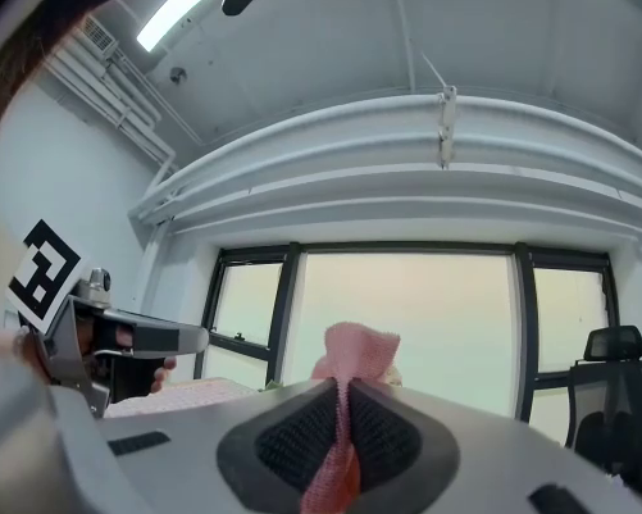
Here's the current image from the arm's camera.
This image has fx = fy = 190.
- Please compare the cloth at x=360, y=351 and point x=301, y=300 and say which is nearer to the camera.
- the cloth at x=360, y=351
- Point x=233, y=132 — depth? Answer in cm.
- 233.4 centimetres
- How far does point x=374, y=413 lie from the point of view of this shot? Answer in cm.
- 6.7 centimetres
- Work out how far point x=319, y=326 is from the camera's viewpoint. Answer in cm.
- 136.7 centimetres
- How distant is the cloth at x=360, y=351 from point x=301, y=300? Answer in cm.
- 144.9 centimetres
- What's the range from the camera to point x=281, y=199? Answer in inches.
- 59.3 inches
